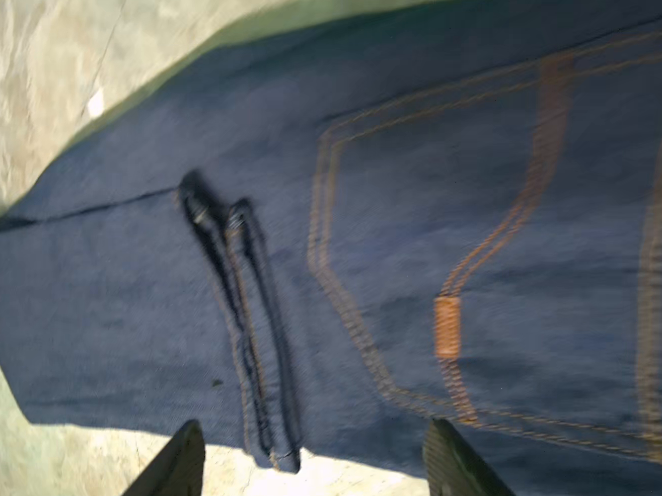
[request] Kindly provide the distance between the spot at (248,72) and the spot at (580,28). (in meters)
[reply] 0.122 meters
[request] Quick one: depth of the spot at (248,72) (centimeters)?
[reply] 15.0 centimeters
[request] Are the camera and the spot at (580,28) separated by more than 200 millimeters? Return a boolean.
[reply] False
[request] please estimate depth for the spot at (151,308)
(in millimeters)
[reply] 231 millimeters
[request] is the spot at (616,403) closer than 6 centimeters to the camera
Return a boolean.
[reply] False
